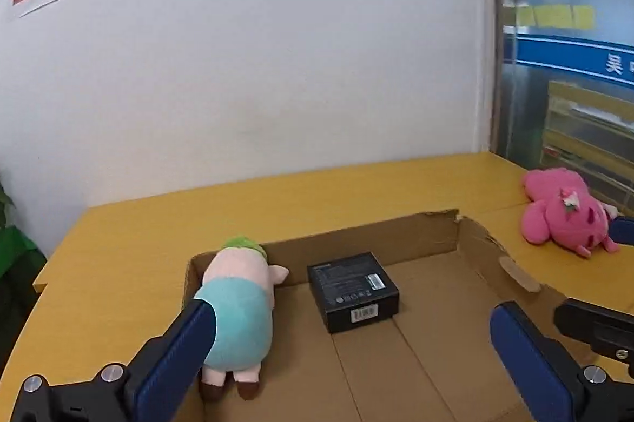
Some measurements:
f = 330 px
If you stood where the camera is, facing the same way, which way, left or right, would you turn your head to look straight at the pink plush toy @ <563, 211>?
Right.

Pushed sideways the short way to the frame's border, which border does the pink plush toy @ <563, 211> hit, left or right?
Right.

